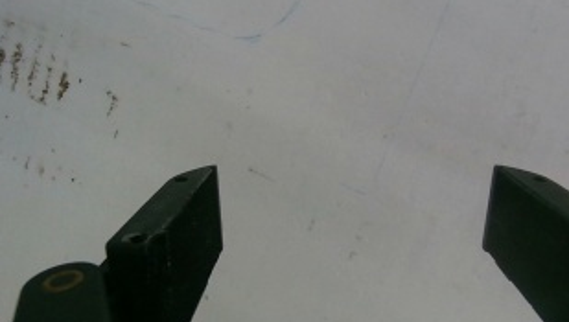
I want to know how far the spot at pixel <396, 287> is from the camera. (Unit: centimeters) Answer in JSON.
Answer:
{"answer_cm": 21.3}
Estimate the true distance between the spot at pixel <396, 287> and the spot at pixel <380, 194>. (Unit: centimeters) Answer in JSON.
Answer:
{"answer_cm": 5.3}
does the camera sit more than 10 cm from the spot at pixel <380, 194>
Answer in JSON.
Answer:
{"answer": true}
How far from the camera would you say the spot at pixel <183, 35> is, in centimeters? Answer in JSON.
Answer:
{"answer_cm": 22.9}
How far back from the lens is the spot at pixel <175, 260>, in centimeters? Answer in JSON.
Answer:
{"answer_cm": 7.5}
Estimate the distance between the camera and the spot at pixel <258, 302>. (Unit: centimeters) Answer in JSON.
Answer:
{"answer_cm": 23.2}
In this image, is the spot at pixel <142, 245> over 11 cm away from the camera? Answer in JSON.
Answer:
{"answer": false}
